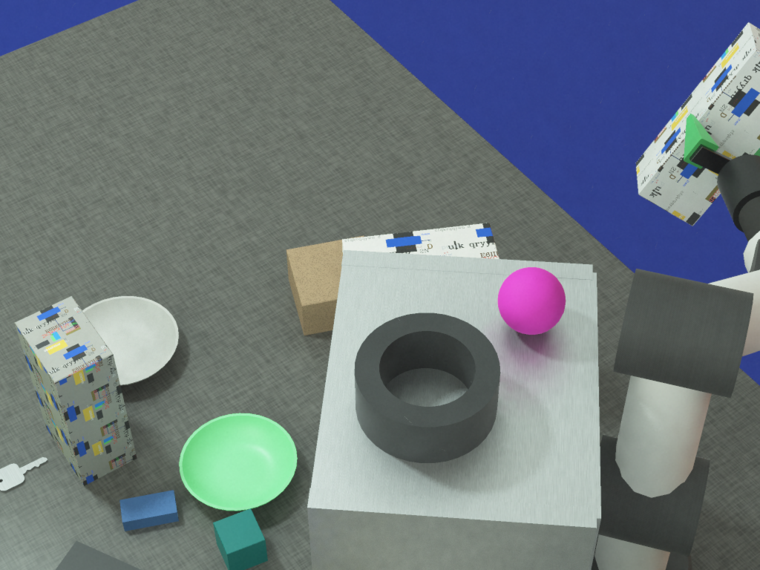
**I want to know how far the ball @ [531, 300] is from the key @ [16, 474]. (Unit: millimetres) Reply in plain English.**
distance from the ball @ [531, 300] to the key @ [16, 474] is roughly 622 mm

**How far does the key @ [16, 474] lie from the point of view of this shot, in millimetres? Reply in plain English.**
Looking through the camera, the key @ [16, 474] is about 1498 mm away.

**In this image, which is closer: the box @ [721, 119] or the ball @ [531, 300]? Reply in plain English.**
Comparing how far the box @ [721, 119] and the ball @ [531, 300] are from the camera, the nearer is the ball.

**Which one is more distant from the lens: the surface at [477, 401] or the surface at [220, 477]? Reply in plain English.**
For the surface at [477, 401] versus the surface at [220, 477], the deeper object is the surface at [220, 477].

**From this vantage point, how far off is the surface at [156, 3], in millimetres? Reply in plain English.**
In this image, the depth of the surface at [156, 3] is roughly 2032 mm.

